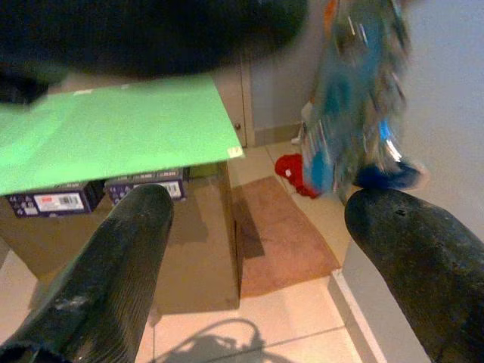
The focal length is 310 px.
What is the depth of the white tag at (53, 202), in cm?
55.0
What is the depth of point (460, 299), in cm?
5.9
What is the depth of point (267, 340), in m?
0.838
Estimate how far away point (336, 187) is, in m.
0.093
